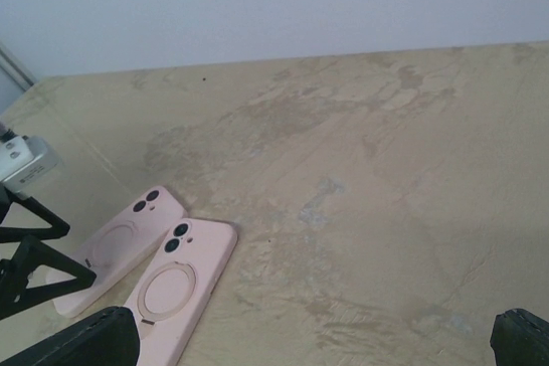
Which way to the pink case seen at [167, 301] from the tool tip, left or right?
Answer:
Left.
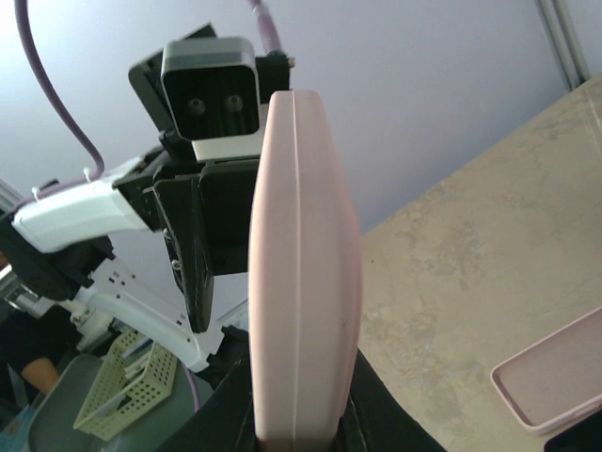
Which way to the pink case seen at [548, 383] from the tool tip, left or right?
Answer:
Right.
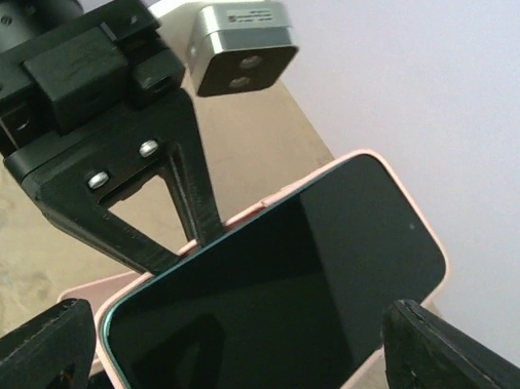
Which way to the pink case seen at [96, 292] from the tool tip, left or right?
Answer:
Left.
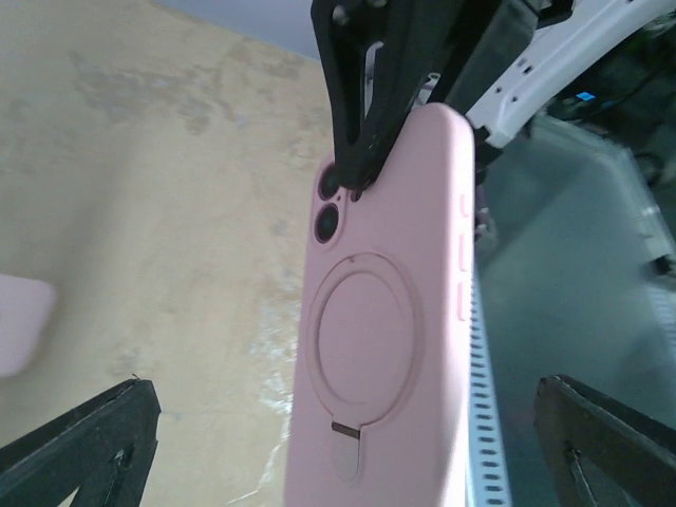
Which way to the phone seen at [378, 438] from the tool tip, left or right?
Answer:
Right.
